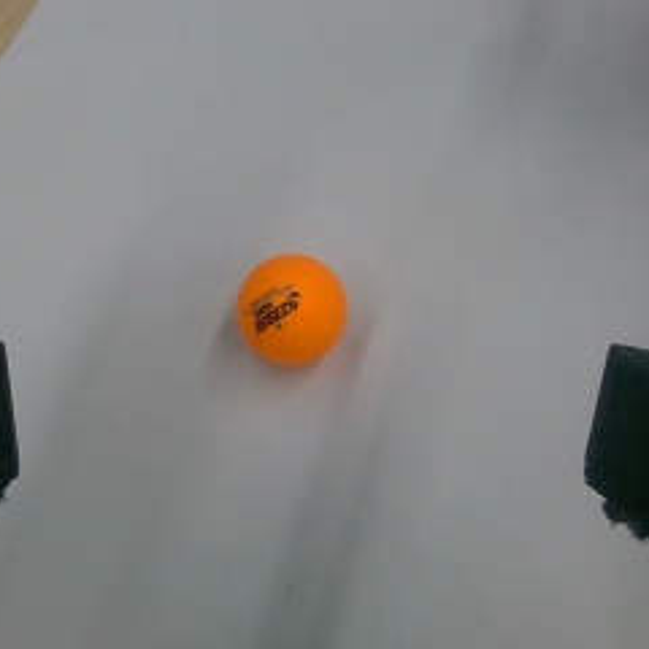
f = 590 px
Operator: Grasp planning: width of the orange ball?
Robot: 1.5 inches
Operator: Depth of the orange ball from the viewer?
Robot: 7.8 inches
